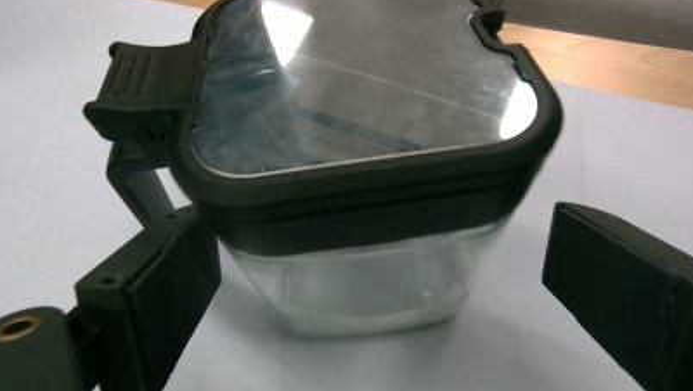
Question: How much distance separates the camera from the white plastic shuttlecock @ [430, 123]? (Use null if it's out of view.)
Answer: null

